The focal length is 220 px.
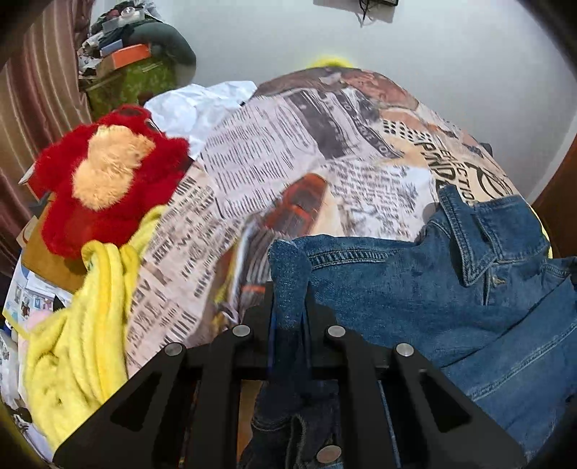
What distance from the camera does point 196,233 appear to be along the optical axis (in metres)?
0.219

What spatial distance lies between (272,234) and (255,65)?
1290 millimetres

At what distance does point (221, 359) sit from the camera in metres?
0.061

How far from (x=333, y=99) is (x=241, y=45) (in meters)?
1.044

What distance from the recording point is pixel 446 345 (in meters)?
0.118

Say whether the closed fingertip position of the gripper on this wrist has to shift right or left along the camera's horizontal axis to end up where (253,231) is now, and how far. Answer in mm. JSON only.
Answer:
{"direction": "left", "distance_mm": 32}

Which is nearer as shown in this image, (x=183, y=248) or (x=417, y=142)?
(x=183, y=248)

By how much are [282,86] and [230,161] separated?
0.235 meters

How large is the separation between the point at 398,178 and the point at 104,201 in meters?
0.400

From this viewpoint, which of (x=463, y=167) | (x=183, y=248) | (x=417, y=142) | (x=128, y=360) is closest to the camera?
(x=128, y=360)

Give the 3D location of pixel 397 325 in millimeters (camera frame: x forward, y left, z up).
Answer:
(127, -73, -63)

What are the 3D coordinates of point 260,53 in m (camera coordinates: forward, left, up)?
(0.958, 0.170, 1.026)

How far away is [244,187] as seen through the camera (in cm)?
26.5

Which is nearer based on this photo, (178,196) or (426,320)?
(426,320)

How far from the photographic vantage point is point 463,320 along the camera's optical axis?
0.125 metres

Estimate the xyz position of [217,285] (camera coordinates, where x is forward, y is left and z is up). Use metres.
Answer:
(0.181, 0.062, -0.046)

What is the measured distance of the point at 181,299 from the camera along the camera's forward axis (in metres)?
0.179

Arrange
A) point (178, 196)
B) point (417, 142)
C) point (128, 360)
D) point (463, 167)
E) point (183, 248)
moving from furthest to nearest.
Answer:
point (417, 142) > point (463, 167) > point (178, 196) > point (183, 248) > point (128, 360)

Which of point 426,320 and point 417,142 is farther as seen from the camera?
point 417,142

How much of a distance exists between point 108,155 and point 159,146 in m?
0.091

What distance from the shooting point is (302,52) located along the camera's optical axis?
0.932 m

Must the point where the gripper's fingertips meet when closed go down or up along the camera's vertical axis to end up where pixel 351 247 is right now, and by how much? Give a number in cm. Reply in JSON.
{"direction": "up", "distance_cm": 2.3}

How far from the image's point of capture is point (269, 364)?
6.5cm

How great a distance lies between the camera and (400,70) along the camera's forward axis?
0.887 metres

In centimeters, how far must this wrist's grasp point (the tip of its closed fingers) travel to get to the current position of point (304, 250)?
3.7

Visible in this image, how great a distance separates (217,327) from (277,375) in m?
0.093

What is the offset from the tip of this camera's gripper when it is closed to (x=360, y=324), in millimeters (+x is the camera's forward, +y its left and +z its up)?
(-2, -45, -25)
